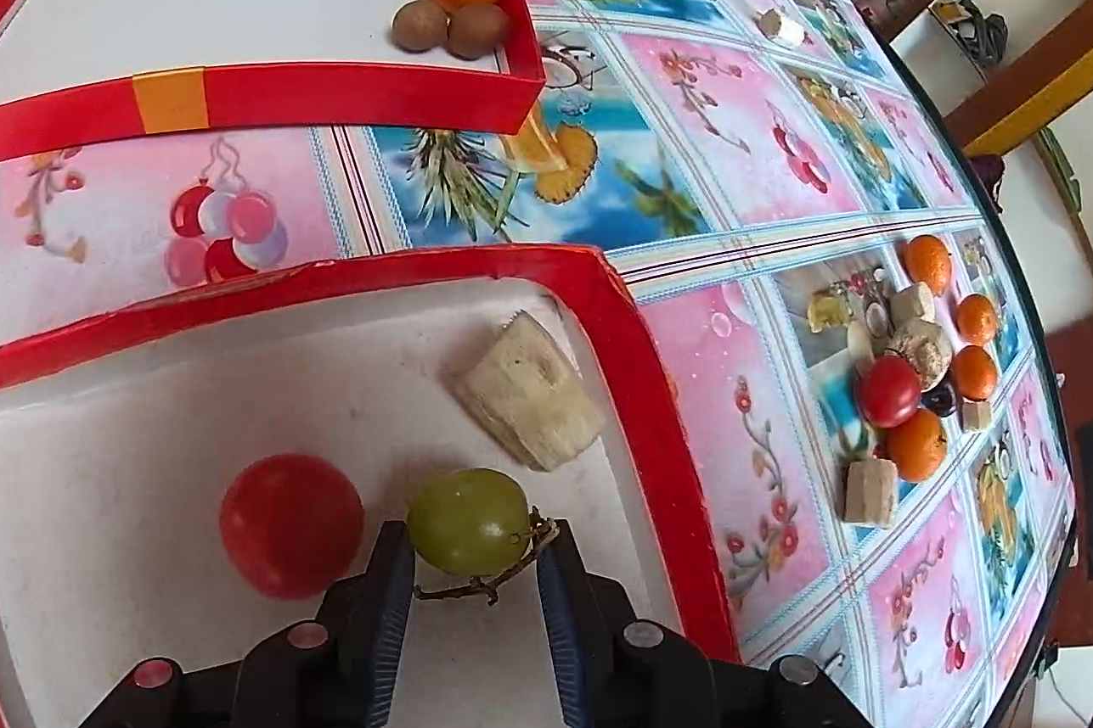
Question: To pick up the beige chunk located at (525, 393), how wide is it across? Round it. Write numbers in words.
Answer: four centimetres

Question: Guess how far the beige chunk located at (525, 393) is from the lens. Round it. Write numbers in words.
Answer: thirteen centimetres

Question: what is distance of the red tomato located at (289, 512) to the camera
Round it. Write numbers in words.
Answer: ten centimetres

